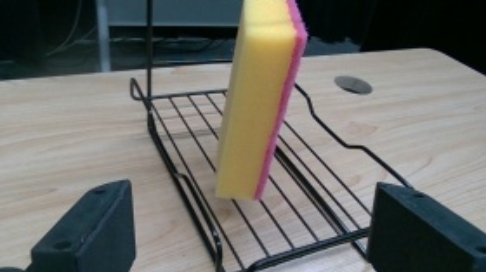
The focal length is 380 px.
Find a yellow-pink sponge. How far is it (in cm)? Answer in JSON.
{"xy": [261, 96], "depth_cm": 19.8}
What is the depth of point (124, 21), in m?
1.48
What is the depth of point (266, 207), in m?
0.30
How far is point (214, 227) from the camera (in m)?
0.26
